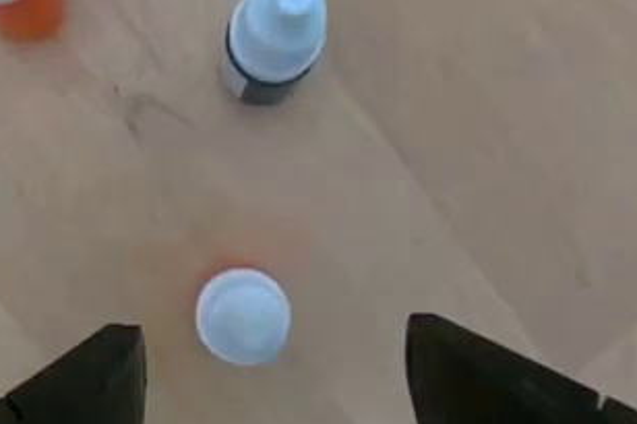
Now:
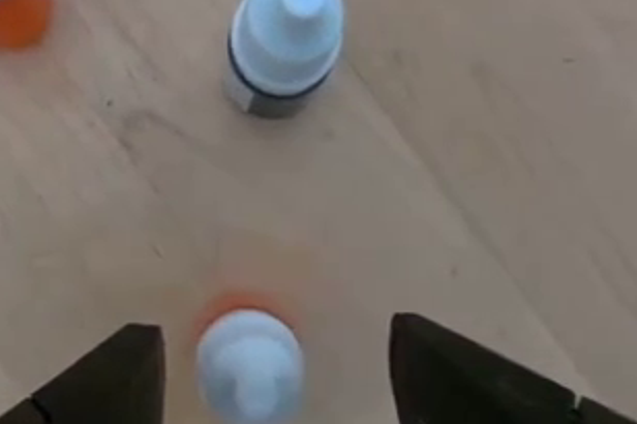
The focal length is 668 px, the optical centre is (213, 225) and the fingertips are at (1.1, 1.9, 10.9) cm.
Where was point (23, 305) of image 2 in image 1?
[38, 271]
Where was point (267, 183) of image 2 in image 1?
[257, 160]
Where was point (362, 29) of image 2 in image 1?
[339, 24]
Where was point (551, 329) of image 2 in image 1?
[500, 292]
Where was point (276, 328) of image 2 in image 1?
[266, 284]
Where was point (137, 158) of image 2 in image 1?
[141, 138]
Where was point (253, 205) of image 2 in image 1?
[244, 180]
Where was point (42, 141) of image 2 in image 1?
[57, 123]
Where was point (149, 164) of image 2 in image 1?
[152, 144]
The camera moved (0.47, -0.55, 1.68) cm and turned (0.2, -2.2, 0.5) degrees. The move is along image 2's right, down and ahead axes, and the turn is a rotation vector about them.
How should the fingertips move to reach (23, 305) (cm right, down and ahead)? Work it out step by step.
Same point in image 1: (38, 271)
Lens distortion: small
Without the rotation = (38, 271) rotated by (-0.2, 2.2, -0.5) degrees = (66, 274)
Shift in x = 66 - 23 = 43 px
Pixels from centre = 66 - 213 = -147 px
Depth = (focal length * move right - pixels from centre * move ahead) / shift = (668 * 0.47 - (-147) * 1.68) / 43 = (313.96 - (-246.96)) / 43 = 560.92 / 43 = 13.0 cm
Right of the camera = (x - centre x) * depth / focal length = (23 - 213) * 13.0 / 668 = -3.7 cm
Down from the camera = (y - centre y) * depth / focal length = (305 - 225) * 13.0 / 668 = 1.6 cm
From the fingertips = (right, down, depth) - fingertips = (-3.7, 1.6, 13.0) - (1.1, 1.9, 10.9) = (-4.8, -0.3, 2.1) cm
Between the fingers? no
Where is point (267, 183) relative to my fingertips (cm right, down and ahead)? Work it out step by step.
Same point in image 1: (257, 160)
Lens distortion: small
Without the rotation = (257, 160) rotated by (-0.2, 2.2, -0.5) degrees = (282, 162)
Shift in y = 162 - 183 = -21 px
Pixels from centre = 162 - 225 = -63 px
Depth = (focal length * move down - pixels from centre * move ahead) / shift = (668 * (-0.55) - (-63) * 1.68) / (-21) = (-367.4 - (-105.84)) / (-21) = -261.56 / (-21) = 12.5 cm
Right of the camera = (x - centre x) * depth / focal length = (267 - 213) * 12.5 / 668 = 1.0 cm
Down from the camera = (y - centre y) * depth / focal length = (183 - 225) * 12.5 / 668 = -0.8 cm
From the fingertips = (right, down, depth) - fingertips = (1.0, -0.8, 12.5) - (1.1, 1.9, 10.9) = (-0.1, -2.7, 1.6) cm
Between the fingers? no
